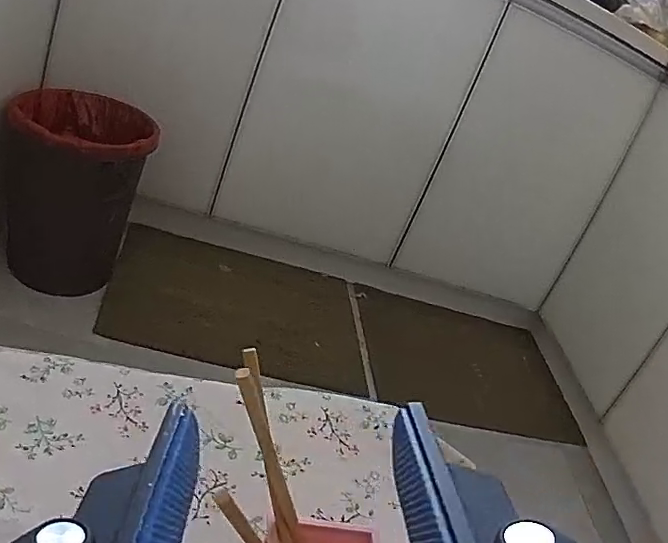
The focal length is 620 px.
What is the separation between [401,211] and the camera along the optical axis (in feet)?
4.215

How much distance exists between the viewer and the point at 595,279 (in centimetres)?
127.0

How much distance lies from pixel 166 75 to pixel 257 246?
0.419m

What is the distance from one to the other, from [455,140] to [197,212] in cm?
54.7

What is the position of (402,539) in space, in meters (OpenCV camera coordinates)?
(0.063, 0.239, 0.515)

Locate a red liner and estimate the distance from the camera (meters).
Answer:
[75, 119], 1.029 meters

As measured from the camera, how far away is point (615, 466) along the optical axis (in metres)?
1.085

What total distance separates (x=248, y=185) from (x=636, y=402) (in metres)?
0.873

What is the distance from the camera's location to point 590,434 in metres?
1.195

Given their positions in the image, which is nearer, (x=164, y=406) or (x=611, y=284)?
(x=164, y=406)

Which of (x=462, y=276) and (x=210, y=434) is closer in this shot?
(x=210, y=434)

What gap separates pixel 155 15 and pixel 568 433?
1169 millimetres

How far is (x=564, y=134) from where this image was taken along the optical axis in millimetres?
1212

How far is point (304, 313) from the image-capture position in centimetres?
123.2

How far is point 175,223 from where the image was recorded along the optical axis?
126.5 centimetres

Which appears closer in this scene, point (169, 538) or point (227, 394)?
point (169, 538)

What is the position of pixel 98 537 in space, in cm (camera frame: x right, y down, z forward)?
(-3.4, 3.9, 7.9)

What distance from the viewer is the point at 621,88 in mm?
1164
